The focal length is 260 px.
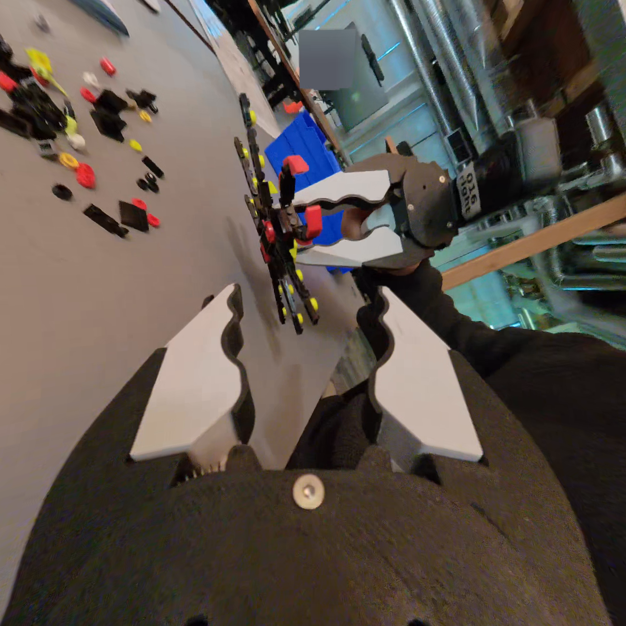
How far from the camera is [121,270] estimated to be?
154 millimetres

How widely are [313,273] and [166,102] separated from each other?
11.38 inches

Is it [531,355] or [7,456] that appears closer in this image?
[7,456]

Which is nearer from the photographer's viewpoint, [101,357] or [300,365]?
[101,357]

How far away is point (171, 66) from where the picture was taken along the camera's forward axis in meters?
0.313

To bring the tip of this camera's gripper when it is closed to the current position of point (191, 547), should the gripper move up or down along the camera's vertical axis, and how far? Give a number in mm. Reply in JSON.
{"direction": "down", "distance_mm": 53}

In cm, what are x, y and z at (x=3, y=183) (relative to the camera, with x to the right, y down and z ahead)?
(-14.2, -6.0, 12.1)

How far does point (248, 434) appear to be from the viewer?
77mm

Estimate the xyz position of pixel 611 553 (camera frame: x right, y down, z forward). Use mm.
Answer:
(170, 137, 150)

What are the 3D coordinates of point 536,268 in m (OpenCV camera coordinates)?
(3.097, -0.617, 3.639)

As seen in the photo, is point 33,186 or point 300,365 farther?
point 300,365

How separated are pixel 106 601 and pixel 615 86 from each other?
326.6 cm

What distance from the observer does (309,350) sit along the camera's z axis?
1.078 feet

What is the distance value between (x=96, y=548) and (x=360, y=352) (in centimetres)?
321.0

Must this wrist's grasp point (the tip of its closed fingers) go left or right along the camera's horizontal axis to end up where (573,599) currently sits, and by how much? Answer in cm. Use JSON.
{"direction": "right", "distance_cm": 4.1}

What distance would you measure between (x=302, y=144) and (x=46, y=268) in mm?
471

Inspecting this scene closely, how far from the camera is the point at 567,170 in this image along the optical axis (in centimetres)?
315.1

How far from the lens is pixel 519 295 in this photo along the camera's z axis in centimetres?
482.9

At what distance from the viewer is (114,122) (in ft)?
0.604

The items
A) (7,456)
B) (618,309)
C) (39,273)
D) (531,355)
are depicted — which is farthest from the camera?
(618,309)

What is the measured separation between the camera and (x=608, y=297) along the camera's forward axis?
3131 millimetres

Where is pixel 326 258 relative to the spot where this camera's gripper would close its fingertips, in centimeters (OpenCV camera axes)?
(1.1, -3.0, 5.9)

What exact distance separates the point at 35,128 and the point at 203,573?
21.4 cm

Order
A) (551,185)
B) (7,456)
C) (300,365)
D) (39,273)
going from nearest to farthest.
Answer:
1. (7,456)
2. (39,273)
3. (551,185)
4. (300,365)

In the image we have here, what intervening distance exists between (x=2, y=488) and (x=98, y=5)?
0.353 metres

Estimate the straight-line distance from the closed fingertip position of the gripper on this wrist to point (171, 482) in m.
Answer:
0.114

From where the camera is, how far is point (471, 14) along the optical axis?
348.5 cm
